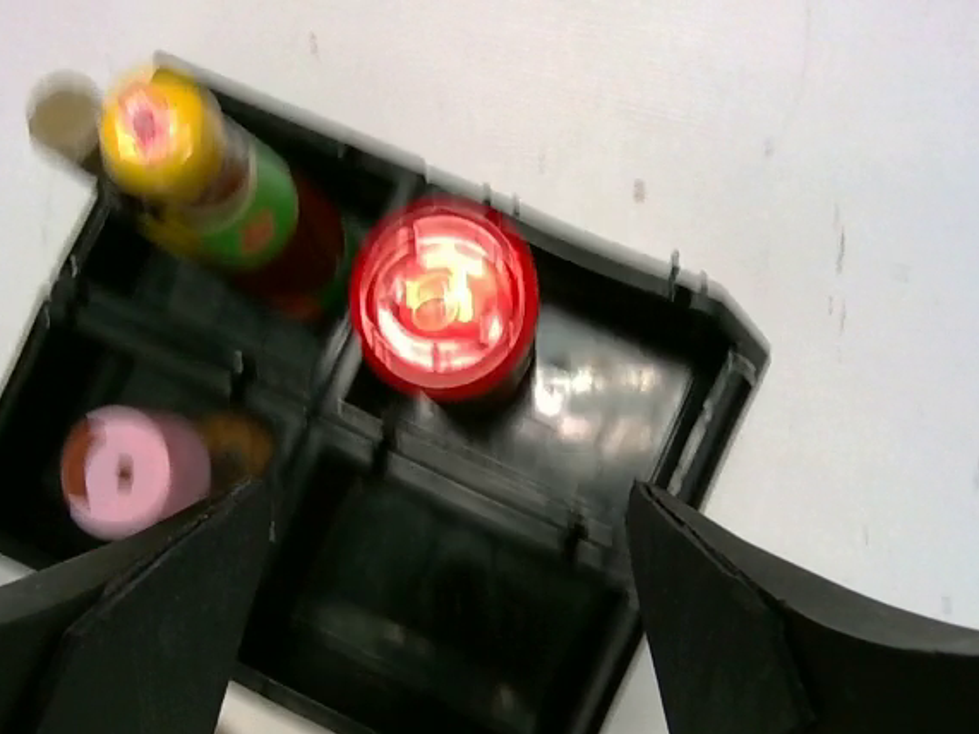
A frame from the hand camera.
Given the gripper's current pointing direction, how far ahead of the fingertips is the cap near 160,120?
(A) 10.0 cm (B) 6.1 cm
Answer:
A
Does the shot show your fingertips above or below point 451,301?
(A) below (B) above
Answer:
A
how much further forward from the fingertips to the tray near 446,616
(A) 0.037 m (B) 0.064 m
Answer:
B
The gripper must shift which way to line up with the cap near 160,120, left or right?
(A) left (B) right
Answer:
A
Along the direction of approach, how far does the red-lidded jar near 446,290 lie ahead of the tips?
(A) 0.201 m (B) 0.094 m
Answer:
B
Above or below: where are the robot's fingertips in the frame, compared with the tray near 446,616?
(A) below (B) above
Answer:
B
